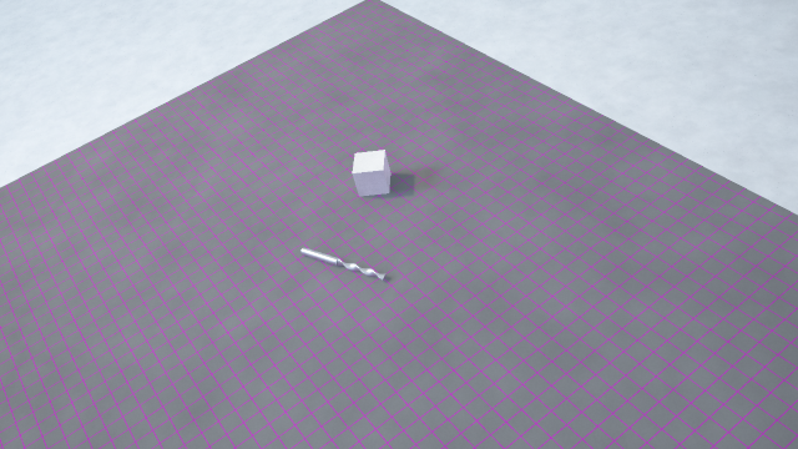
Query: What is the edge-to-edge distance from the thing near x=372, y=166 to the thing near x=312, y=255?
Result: approximately 0.06m
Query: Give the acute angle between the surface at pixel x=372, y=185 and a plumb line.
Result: approximately 0°
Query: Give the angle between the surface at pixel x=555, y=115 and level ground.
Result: approximately 0°
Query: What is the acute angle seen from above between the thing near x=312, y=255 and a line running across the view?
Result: approximately 30°
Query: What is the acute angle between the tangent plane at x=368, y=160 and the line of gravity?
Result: approximately 90°
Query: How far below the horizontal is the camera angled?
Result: approximately 44°
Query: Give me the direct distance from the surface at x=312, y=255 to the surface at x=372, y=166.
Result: approximately 0.08m
